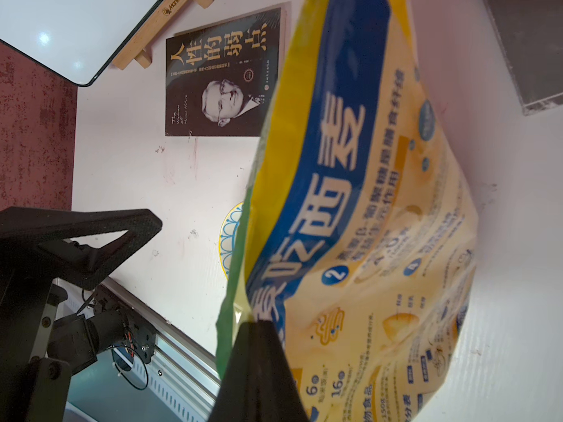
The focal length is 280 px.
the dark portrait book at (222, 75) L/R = Left.
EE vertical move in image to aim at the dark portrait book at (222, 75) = Up.
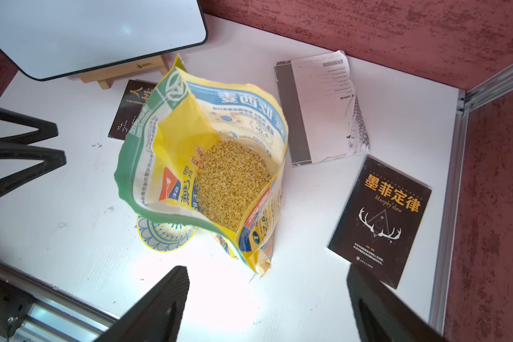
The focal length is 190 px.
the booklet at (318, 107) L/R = Right.
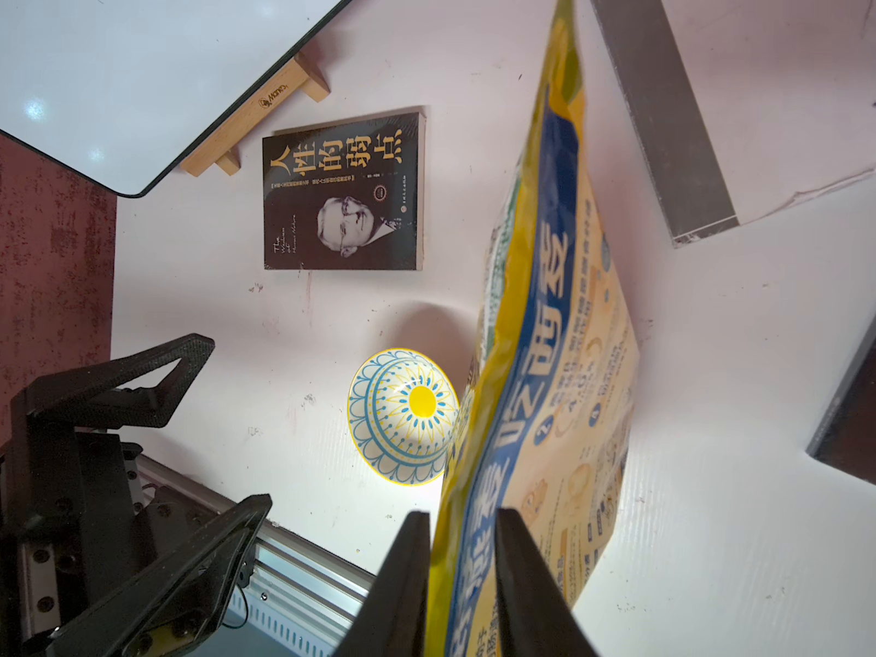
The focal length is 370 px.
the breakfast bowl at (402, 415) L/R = Left.
